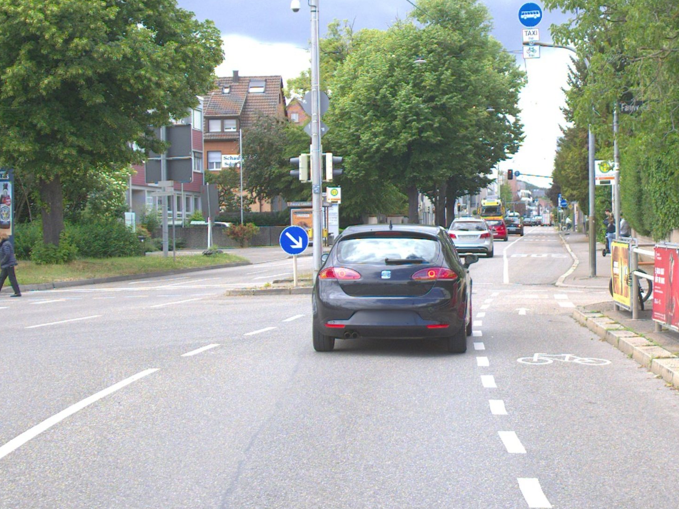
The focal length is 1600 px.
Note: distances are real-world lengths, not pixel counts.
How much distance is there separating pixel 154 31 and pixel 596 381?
32328 millimetres

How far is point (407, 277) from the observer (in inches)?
666

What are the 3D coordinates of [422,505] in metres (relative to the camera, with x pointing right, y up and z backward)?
(0.45, -1.35, -8.63)

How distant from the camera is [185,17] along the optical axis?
162ft

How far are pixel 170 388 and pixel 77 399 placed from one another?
1185 mm

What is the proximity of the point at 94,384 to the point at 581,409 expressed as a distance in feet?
14.6

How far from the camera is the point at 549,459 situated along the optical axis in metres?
10.2

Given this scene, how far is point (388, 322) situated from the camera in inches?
657

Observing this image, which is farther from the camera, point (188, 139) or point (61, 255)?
point (188, 139)

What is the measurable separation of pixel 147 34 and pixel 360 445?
36386 millimetres

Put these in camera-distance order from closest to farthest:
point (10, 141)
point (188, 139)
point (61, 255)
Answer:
point (10, 141)
point (61, 255)
point (188, 139)

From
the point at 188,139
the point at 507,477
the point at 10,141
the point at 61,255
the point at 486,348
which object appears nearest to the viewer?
the point at 507,477

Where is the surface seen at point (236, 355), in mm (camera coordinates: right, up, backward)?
(-1124, -1094, -17458)

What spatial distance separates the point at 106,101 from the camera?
4579cm

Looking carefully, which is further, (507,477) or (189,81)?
(189,81)

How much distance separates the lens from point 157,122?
160 feet

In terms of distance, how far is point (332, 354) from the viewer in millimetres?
17512

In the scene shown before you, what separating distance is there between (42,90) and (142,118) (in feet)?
9.90

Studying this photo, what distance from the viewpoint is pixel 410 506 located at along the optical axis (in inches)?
335

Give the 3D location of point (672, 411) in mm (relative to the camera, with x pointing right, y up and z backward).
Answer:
(2678, -1255, -12825)

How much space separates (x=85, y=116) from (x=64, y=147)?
1492mm

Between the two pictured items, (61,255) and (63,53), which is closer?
(63,53)

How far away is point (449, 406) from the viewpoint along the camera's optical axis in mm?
13059
